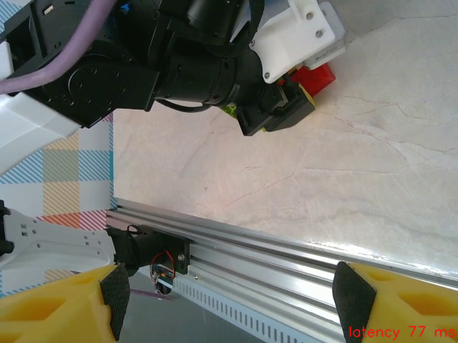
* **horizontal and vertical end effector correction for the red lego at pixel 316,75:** right 10.0 centimeters and up 3.1 centimeters
